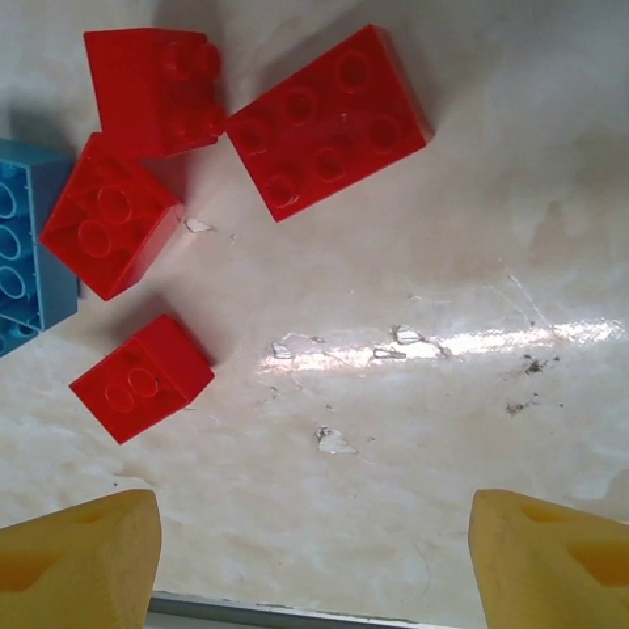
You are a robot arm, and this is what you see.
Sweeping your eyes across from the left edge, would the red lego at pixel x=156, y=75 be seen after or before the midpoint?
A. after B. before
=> B
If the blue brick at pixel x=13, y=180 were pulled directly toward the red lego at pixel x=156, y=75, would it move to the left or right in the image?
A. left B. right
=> B
